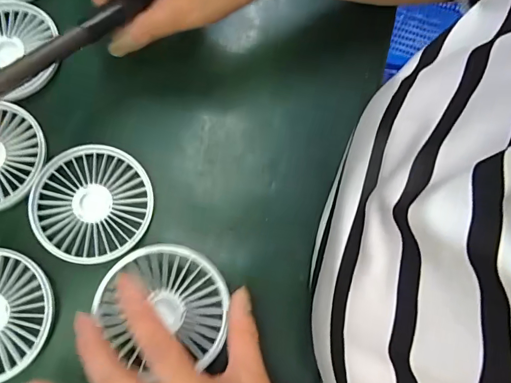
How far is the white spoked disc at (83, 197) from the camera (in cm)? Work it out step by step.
Opposite edges: (28, 204), (154, 204)
True size ≈ 9.6 cm
Size in pixels = 154 - 28 = 126 px
Focal length ≈ 410 px
Distance from the camera = focal length * true size / size in pixels = 410 * 9.6 / 126 = 31.2 cm
